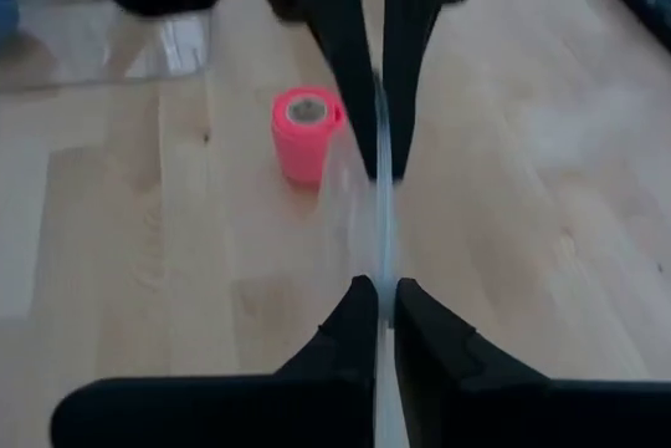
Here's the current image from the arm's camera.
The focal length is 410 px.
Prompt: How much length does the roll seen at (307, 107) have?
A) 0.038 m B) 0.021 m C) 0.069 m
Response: C

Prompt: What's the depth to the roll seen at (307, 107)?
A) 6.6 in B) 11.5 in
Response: B

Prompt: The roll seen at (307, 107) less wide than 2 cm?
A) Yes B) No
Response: B

